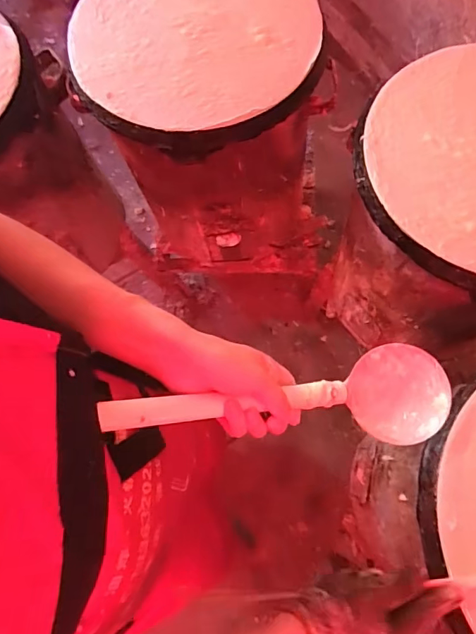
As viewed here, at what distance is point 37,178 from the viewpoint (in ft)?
2.62

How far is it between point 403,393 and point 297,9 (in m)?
0.60

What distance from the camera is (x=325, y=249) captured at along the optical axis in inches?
56.18

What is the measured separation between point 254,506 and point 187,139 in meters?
0.99

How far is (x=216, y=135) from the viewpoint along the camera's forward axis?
634mm

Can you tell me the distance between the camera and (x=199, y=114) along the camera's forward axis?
0.63m

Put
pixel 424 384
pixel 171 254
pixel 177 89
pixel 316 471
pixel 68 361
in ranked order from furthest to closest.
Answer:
1. pixel 316 471
2. pixel 171 254
3. pixel 177 89
4. pixel 424 384
5. pixel 68 361

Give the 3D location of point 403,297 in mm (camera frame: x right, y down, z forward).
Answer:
(265, -33, 708)

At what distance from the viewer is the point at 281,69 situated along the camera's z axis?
645mm

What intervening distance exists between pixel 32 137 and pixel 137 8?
267 mm

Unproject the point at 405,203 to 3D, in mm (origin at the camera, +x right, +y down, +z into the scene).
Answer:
(220, -150, 576)

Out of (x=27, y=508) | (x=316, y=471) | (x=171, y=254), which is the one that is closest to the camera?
(x=27, y=508)

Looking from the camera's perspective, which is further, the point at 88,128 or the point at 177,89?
the point at 88,128

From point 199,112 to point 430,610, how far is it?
63.2 cm

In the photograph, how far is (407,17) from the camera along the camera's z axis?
4.415 ft

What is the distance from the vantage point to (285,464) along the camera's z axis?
4.301ft

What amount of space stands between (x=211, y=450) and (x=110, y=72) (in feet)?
1.87

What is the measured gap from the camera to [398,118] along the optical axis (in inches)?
24.23

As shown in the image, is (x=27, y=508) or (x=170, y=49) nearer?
(x=27, y=508)

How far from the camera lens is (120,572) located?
399mm

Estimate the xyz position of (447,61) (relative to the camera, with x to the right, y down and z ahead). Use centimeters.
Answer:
(30.9, -37.7, 63.4)

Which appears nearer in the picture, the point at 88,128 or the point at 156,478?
the point at 156,478

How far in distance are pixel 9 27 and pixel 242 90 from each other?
39.0 cm
